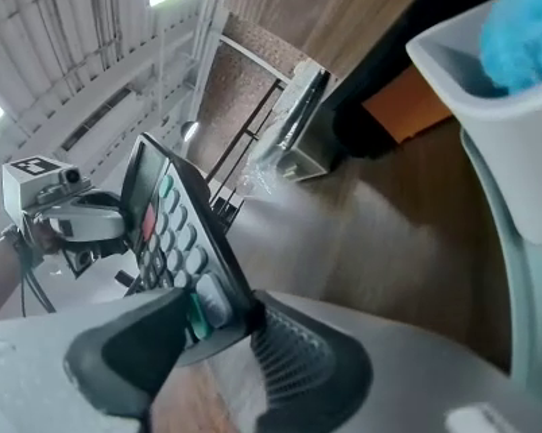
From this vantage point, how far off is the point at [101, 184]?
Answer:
around 292.5 cm
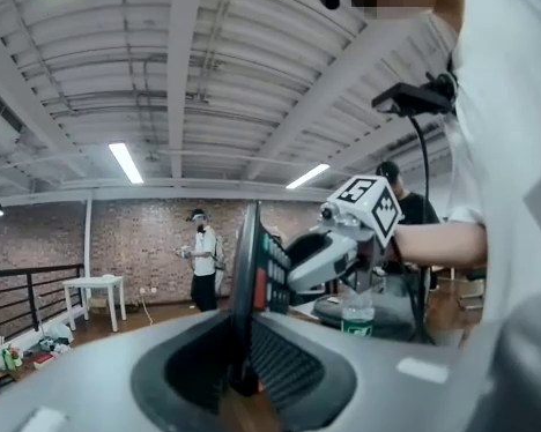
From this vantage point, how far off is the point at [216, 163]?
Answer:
around 343.7 cm
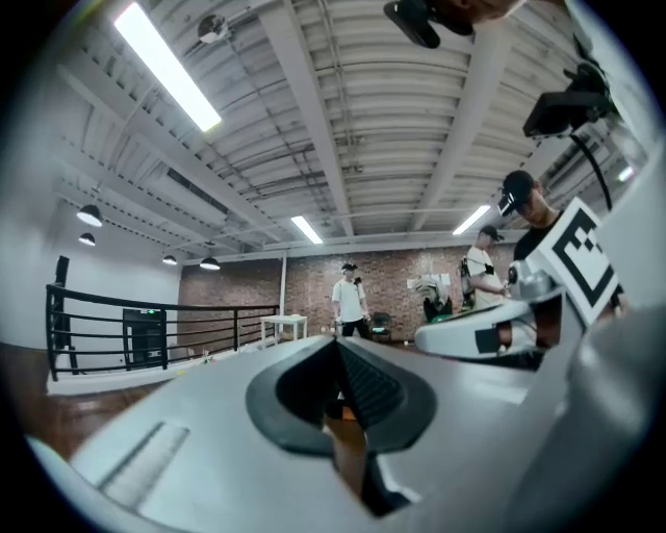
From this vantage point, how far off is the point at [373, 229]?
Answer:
around 395.3 cm
